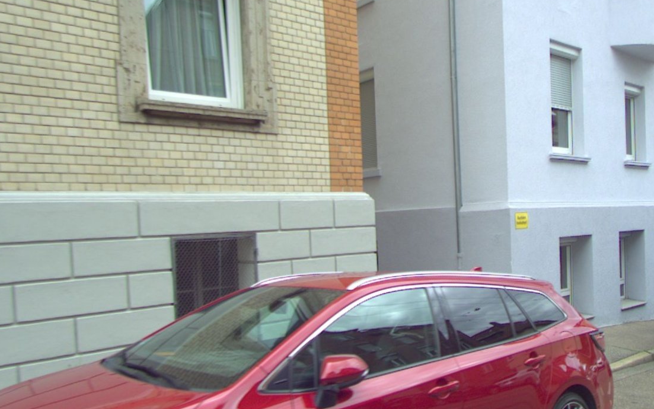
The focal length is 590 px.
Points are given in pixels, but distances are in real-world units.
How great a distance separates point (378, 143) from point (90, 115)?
685cm

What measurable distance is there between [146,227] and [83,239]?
0.55 metres

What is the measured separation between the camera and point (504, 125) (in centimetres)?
917

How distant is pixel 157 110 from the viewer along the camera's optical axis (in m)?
5.69

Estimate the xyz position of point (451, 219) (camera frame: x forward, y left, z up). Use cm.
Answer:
(995, -213, -25)

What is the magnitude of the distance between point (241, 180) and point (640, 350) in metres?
6.38

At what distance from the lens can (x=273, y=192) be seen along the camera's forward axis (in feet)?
21.0

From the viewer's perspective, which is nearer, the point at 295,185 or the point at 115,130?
the point at 115,130

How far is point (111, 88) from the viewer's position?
18.0 ft

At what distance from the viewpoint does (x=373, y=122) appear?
39.1 ft

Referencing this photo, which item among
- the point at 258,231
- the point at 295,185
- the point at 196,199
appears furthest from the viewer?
the point at 295,185

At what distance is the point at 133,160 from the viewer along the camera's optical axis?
18.3 feet

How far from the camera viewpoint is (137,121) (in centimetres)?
558

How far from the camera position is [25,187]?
5.01 m

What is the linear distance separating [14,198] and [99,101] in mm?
1109

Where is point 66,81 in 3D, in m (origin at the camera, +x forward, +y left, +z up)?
(5.26, 2.23, 1.01)

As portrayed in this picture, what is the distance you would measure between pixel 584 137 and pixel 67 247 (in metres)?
8.96

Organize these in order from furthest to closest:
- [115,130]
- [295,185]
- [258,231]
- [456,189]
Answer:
[456,189] > [295,185] > [258,231] > [115,130]

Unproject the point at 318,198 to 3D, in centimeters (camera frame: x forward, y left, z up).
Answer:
(669, 10, 5)

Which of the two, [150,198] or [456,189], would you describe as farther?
[456,189]

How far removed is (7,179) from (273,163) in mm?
2564

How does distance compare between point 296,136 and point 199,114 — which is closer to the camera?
point 199,114

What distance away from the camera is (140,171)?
5612 mm
